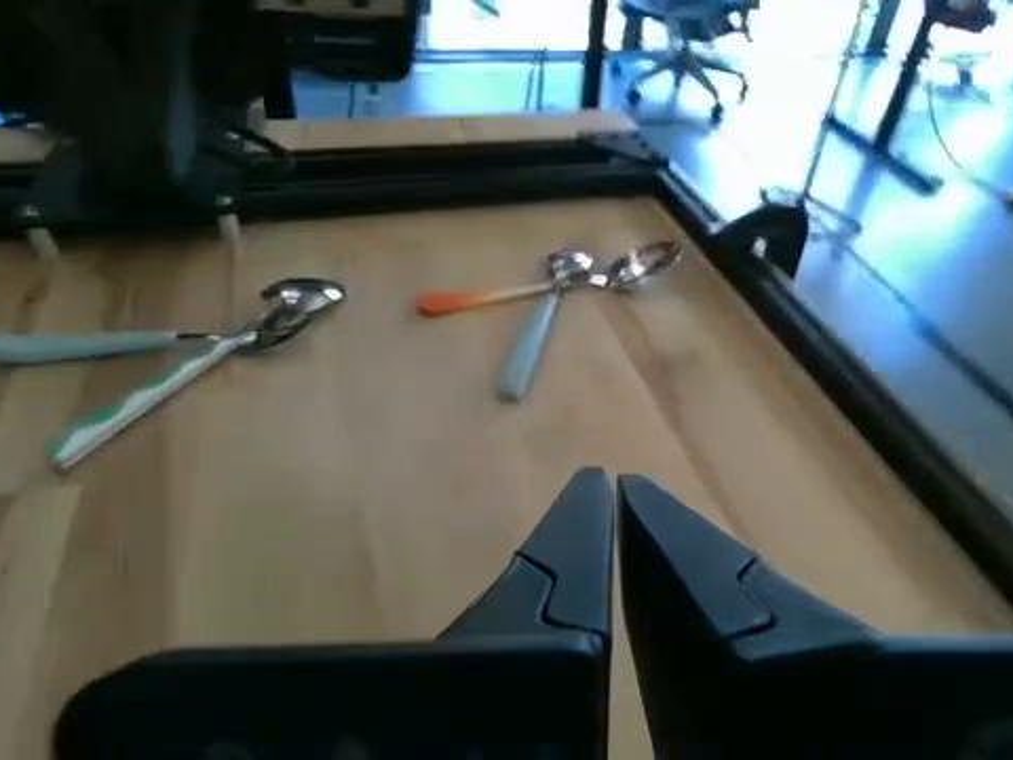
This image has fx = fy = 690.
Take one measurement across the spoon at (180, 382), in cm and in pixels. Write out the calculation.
True size ≈ 16.7 cm
Opposite edges: (59, 469), (324, 280)
Apparent size = √((324 − 59)² + (469 − 280)²) = 325 px
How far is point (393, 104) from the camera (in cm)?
284.7
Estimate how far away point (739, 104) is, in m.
3.33
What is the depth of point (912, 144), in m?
3.11
